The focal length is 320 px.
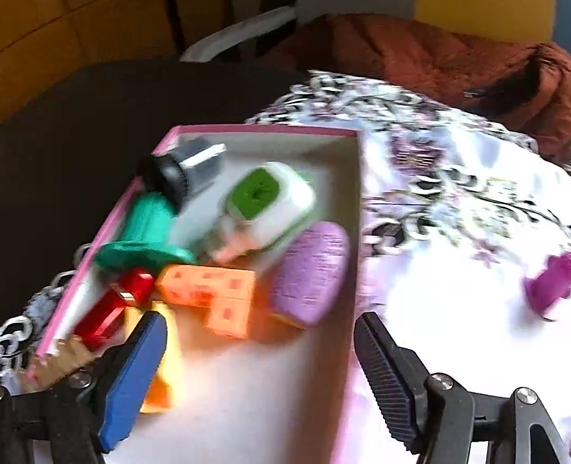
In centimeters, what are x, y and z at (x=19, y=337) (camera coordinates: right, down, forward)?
(-22.1, 9.1, 19.0)

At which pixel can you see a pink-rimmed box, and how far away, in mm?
(353,230), 218 mm

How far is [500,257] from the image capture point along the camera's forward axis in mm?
222

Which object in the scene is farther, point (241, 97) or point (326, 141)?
point (241, 97)

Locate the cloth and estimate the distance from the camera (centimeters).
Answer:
(470, 334), 18.7 centimeters

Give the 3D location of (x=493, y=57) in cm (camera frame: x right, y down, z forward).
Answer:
(43.5, -35.2, 48.4)

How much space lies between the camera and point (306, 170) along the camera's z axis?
0.947ft

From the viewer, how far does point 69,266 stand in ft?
0.790

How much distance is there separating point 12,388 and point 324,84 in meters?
0.467

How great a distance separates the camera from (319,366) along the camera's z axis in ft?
0.584

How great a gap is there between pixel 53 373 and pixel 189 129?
0.255m

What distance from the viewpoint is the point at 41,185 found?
0.325 m

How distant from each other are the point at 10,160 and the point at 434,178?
618mm

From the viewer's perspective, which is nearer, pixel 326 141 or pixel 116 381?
pixel 116 381

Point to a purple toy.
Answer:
[551,282]

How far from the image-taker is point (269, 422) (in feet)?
0.518

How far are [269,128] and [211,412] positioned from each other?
0.795 feet

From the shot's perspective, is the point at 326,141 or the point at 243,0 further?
the point at 243,0

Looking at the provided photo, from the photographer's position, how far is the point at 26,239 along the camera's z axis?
0.871 ft

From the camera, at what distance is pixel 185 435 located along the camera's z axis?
0.503 ft
